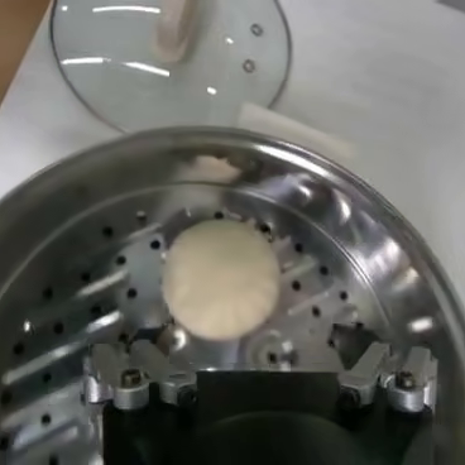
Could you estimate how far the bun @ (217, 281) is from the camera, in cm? 24.3 centimetres
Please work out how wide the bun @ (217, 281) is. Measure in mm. 71 millimetres
